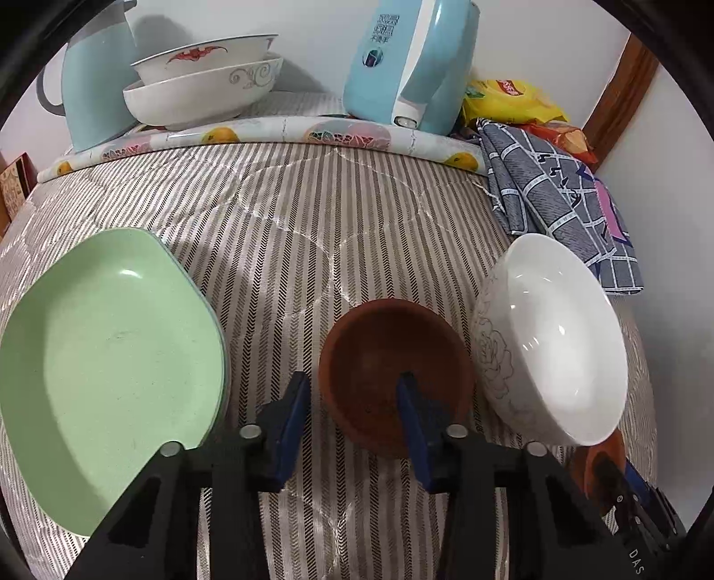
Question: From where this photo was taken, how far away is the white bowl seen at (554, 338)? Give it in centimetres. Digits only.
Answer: 15.0

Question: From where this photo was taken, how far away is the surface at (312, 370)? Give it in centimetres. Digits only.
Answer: 13.8

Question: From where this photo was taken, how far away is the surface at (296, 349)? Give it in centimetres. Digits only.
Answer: 14.1

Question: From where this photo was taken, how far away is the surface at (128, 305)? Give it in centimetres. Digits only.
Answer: 11.5

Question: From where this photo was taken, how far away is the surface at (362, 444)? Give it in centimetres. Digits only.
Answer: 9.9

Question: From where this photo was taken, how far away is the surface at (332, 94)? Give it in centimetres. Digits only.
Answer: 32.2

